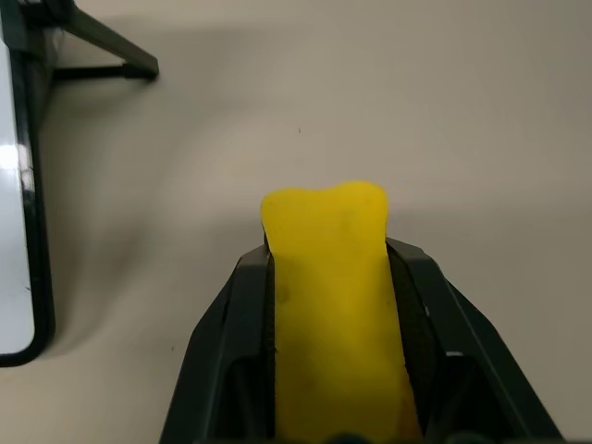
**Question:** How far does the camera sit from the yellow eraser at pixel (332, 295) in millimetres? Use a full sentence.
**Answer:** The depth of the yellow eraser at pixel (332, 295) is 87 millimeters.

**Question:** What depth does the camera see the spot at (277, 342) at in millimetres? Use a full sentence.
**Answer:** Looking through the camera, the spot at (277, 342) is about 82 millimeters away.

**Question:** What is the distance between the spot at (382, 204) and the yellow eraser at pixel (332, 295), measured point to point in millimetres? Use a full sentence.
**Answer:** The 3D distance between the spot at (382, 204) and the yellow eraser at pixel (332, 295) comes to 29 millimeters.

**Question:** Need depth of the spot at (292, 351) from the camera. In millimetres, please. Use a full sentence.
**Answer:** The estimated depth of the spot at (292, 351) from the camera is 81 millimeters.

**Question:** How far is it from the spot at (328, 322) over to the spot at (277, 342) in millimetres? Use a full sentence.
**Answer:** The segment joining the spot at (328, 322) and the spot at (277, 342) has a length of 12 millimeters.

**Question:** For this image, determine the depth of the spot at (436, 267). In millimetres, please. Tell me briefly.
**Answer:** The spot at (436, 267) is at a depth of 80 millimeters.

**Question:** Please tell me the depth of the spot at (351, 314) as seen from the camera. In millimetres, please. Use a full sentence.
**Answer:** Looking through the camera, the spot at (351, 314) is about 84 millimeters away.

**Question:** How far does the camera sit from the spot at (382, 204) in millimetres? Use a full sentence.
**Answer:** By my estimate, the spot at (382, 204) is 99 millimeters from the camera.

